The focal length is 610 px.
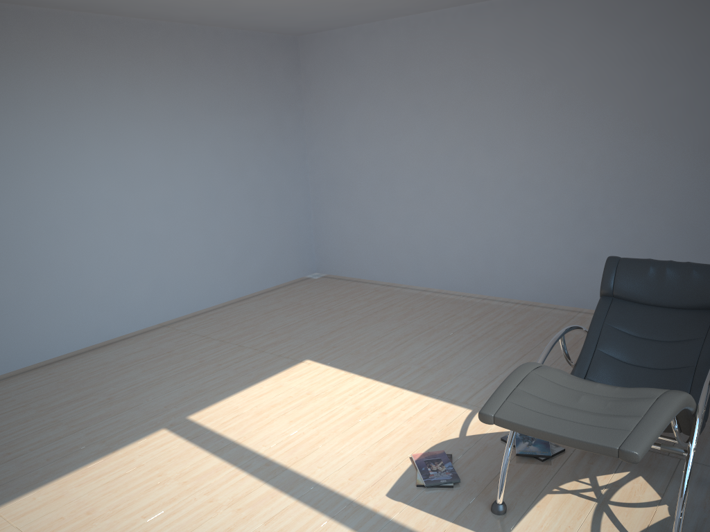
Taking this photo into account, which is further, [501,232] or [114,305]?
[501,232]

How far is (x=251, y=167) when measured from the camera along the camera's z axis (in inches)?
272

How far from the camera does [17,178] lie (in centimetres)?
497

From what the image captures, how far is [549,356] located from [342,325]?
6.46 ft

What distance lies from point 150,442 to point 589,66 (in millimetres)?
4633

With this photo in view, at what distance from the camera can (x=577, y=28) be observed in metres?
5.37

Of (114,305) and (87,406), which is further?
(114,305)

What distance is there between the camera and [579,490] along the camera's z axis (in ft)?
10.2

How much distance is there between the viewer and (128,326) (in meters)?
5.88

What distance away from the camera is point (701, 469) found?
10.6 feet

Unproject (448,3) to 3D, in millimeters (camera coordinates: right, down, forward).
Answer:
(886, -2482, 5800)

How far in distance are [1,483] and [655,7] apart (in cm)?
573

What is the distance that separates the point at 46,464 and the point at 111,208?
2645 millimetres

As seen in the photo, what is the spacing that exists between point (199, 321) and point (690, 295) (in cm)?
448

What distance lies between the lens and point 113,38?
550 centimetres

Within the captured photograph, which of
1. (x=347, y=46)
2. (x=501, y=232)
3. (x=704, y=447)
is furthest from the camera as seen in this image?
(x=347, y=46)

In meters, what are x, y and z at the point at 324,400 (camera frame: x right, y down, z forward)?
(-0.21, 0.94, 4.30)

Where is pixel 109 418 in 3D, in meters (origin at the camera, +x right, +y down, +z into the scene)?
(-1.67, 1.04, 4.20)

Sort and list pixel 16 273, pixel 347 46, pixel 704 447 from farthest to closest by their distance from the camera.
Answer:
pixel 347 46 > pixel 16 273 > pixel 704 447

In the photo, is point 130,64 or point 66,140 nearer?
point 66,140

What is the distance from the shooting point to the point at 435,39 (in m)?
6.22

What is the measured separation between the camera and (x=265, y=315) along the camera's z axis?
20.9ft

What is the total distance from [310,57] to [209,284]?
2.93m
